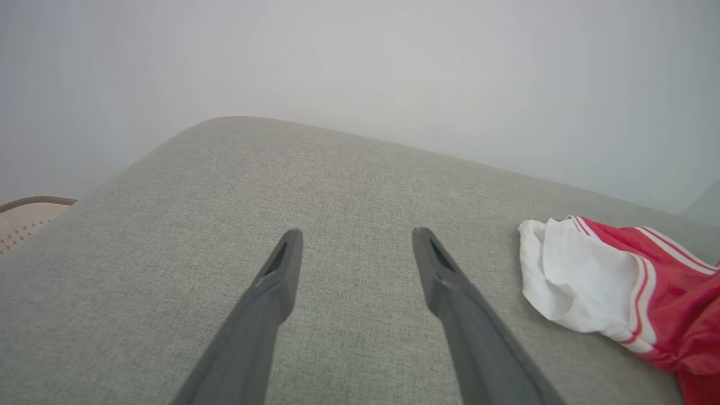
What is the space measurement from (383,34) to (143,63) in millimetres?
469

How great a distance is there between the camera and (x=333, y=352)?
169 mm

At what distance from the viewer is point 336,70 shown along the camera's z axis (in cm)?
50.5

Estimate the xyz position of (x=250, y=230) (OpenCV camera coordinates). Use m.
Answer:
(-0.093, 0.031, 0.237)

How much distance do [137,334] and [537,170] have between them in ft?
2.207

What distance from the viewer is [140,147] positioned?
0.608 m

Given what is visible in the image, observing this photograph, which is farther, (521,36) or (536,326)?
(521,36)

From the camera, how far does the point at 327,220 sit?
0.255m

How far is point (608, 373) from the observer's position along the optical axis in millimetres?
179

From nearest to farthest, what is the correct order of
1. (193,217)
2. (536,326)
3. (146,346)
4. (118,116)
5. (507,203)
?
1. (146,346)
2. (536,326)
3. (193,217)
4. (507,203)
5. (118,116)

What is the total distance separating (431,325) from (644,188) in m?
0.684

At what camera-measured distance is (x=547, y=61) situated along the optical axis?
0.458m

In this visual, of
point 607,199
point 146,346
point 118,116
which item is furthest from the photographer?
point 118,116

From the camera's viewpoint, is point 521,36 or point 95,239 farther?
point 521,36

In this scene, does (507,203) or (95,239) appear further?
(507,203)

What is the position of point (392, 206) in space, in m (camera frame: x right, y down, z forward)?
(0.035, 0.012, 0.281)

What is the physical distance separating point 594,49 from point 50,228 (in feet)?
2.455

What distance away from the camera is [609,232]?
0.277m

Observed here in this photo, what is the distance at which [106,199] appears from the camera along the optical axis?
10.29 inches

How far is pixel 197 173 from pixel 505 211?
0.341 metres

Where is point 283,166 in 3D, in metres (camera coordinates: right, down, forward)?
(-0.087, -0.033, 0.322)

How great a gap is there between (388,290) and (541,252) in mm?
141

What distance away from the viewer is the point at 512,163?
57.3cm
